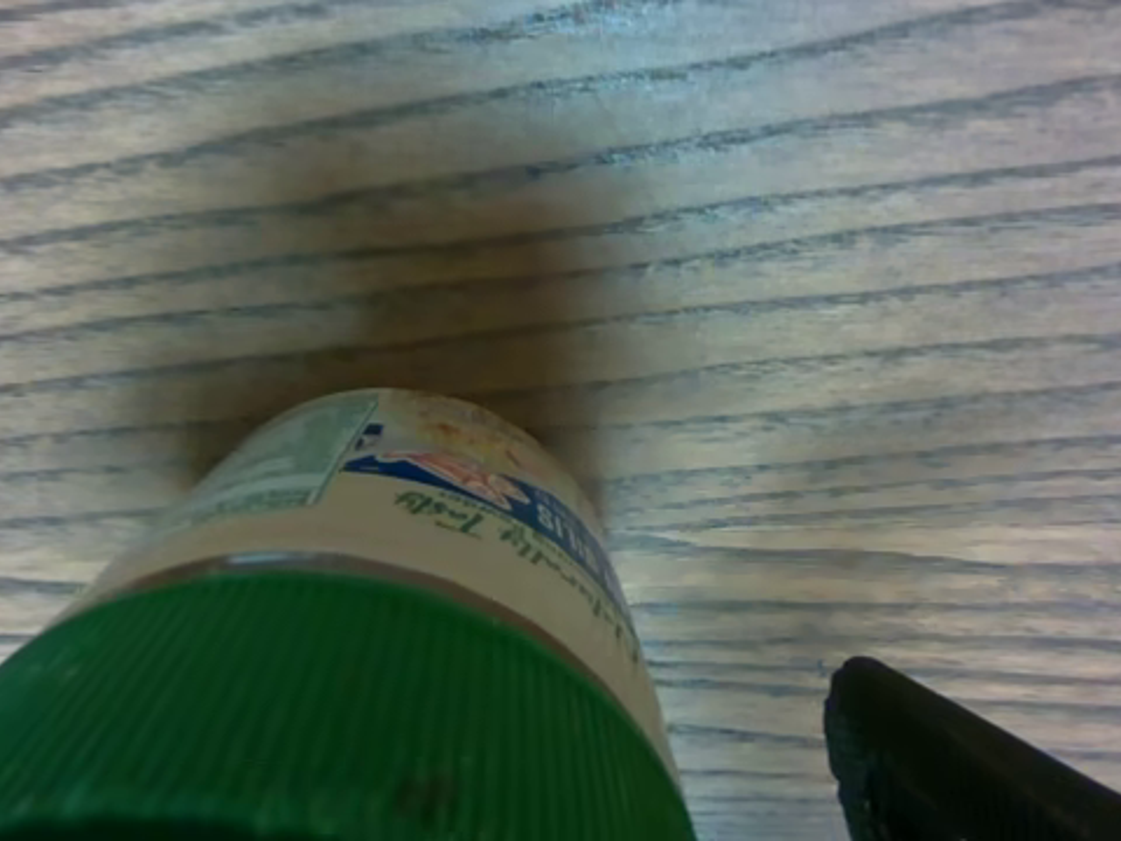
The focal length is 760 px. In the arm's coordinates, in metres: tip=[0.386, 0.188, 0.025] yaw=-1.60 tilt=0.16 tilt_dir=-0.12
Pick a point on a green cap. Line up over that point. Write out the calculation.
Green cap: pixel (253, 704)
Spot straight below the gripper: (481, 578)
Gap right in the picture: about -0.016 m
Gap up in the picture: about 0.027 m (measured parallel to the ground, though from here the point appears below the landing spot)
Picture right, in the arm's axes = (cos(yaw), sin(yaw)) = (cos(-1.60), sin(-1.60)) = (-0.029, -1.000)
Picture up, in the arm's axes = (-sin(yaw), cos(yaw)) = (1.000, -0.029)
Move = gap right * picture right + gap up * picture up = -0.016 * (-0.029, -1.000) + 0.027 * (1.000, -0.029) = (0.027, 0.015) m
New position = tip + move = (0.386, 0.188) + (0.027, 0.015) = (0.413, 0.203) m
Distance to move = sqrt(0.027^2 + 0.015^2) = 0.031 m
Already lined up (within 0.02 m)? 0.031 >= 0.02, so no
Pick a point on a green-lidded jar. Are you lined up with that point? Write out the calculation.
Green-lidded jar: pixel (342, 669)
Spot straight below the gripper: (481, 578)
Gap right in the picture: about -0.010 m
Gap up in the picture: about 0.027 m (measured parallel to the ground, though from here the point appears below the landing spot)
Picture right, in the arm's axes = (cos(yaw), sin(yaw)) = (cos(-1.60), sin(-1.60)) = (-0.029, -1.000)
Picture up, in the arm's axes = (-sin(yaw), cos(yaw)) = (1.000, -0.029)
Move = gap right * picture right + gap up * picture up = -0.010 * (-0.029, -1.000) + 0.027 * (1.000, -0.029) = (0.027, 0.009) m
New position = tip + move = (0.386, 0.188) + (0.027, 0.009) = (0.413, 0.197) m
Distance to move = sqrt(0.027^2 + 0.009^2) = 0.028 m
Lined up (within 0.02 m)? 0.028 >= 0.02, so no
